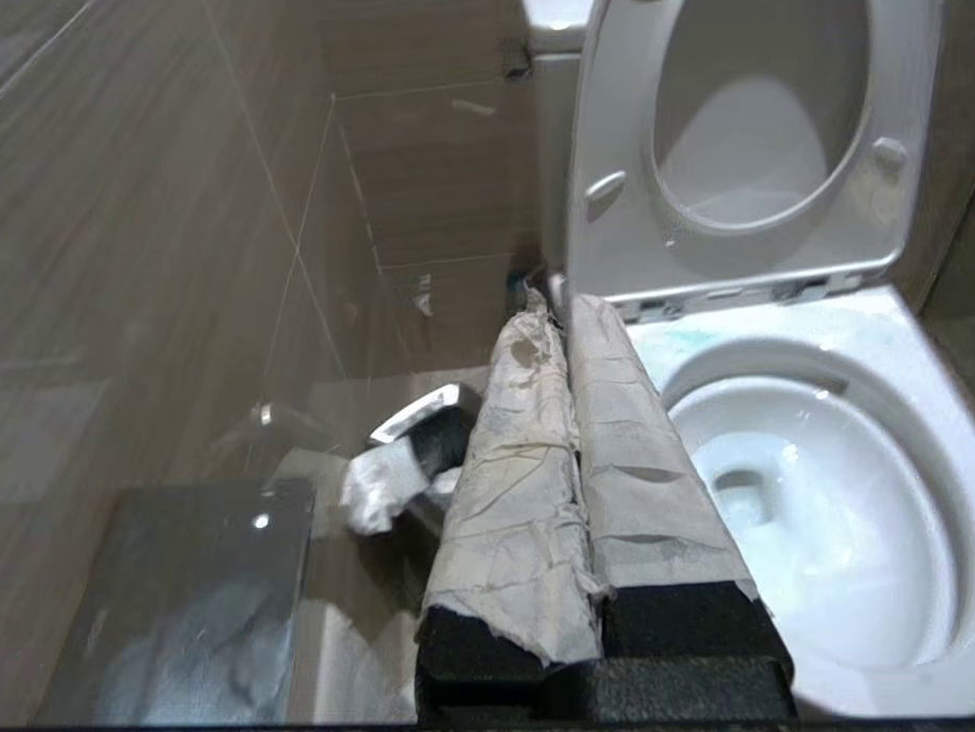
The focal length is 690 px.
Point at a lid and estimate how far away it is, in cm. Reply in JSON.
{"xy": [759, 69], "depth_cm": 68.5}
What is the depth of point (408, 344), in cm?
136.8
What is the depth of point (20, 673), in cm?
29.5
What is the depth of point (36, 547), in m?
0.310
